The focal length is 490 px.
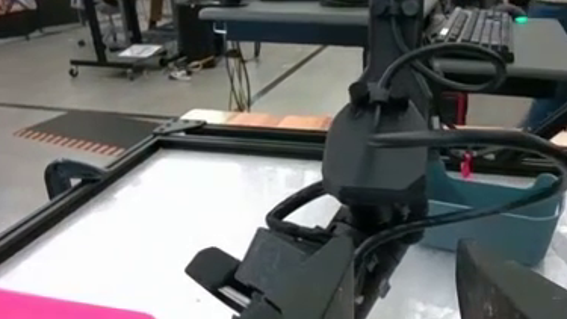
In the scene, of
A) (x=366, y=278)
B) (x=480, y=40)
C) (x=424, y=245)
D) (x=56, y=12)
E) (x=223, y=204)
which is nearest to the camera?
(x=366, y=278)

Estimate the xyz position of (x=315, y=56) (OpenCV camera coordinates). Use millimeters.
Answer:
(296, -916, 4409)

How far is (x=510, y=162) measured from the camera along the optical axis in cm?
60.4

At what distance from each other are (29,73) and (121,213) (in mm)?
4516

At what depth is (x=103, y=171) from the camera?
2.166 ft

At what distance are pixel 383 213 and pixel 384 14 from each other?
0.151 m

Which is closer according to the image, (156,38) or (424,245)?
(424,245)

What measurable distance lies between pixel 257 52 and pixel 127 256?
408.9 centimetres

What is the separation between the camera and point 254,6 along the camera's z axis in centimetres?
109.6

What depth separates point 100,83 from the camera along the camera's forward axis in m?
4.190

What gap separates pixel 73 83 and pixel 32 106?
20.63 inches

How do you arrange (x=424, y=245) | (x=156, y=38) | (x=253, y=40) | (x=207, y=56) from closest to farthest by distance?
(x=424, y=245) < (x=253, y=40) < (x=207, y=56) < (x=156, y=38)

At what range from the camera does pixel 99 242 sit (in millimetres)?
543

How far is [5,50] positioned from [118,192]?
556.2cm

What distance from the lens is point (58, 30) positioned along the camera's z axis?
6184 millimetres

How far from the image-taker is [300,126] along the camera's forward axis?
2.608 feet

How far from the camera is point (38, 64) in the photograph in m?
4.847

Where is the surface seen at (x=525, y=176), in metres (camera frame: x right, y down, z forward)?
(0.314, 0.021, 0.596)

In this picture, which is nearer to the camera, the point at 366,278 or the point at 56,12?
the point at 366,278

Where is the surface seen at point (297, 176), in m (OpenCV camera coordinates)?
(0.020, 0.022, 0.648)

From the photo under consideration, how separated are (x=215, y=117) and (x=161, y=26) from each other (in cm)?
464.7

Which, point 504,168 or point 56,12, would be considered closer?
point 504,168

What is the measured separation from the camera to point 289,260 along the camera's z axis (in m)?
0.268
